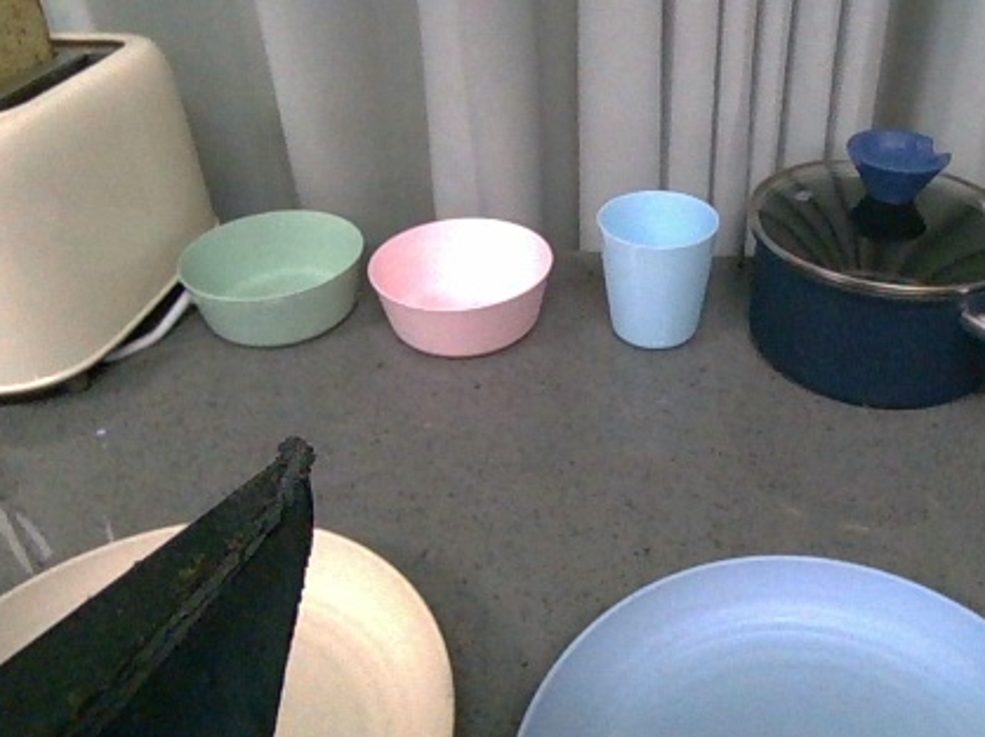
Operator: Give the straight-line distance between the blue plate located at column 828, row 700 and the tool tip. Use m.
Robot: 0.327
